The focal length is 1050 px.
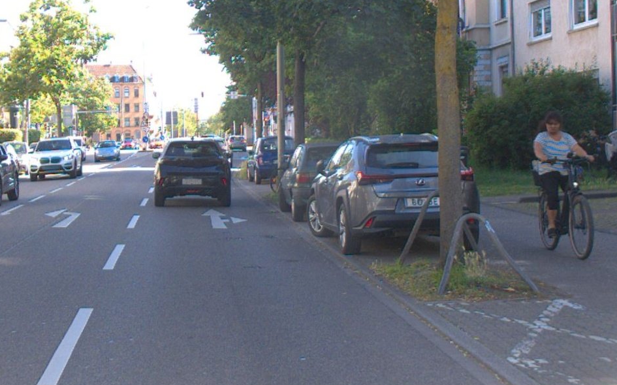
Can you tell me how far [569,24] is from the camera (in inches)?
1430

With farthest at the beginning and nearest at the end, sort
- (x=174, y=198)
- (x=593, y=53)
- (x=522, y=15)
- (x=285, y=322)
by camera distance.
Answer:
(x=522, y=15) > (x=593, y=53) > (x=174, y=198) > (x=285, y=322)

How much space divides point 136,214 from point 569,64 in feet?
65.8

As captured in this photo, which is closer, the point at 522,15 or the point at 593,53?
the point at 593,53

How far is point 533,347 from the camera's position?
8.03 meters

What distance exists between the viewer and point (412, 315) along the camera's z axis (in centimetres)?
953

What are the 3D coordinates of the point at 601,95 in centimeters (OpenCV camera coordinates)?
(849, -272, 3160)

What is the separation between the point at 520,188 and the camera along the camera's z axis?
26.1 m

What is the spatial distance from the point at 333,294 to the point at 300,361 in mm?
3249

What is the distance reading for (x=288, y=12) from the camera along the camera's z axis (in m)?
22.4

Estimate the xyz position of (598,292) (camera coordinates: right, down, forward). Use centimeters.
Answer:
(278, 91, 1058)

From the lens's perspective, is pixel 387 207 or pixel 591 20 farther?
pixel 591 20

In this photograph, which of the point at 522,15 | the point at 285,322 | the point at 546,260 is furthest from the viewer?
the point at 522,15

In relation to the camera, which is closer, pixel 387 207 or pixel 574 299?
pixel 574 299

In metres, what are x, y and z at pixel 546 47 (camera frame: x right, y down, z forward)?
(8.47, -4.96, 38.54)

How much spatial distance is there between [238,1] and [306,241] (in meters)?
9.11

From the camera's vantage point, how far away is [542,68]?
111ft

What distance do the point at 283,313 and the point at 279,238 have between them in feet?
23.1

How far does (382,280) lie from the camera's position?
1175cm

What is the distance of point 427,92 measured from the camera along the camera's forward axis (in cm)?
2562

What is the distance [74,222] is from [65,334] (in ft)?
37.3

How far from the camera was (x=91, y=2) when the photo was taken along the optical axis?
224 feet

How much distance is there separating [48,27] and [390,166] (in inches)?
2237
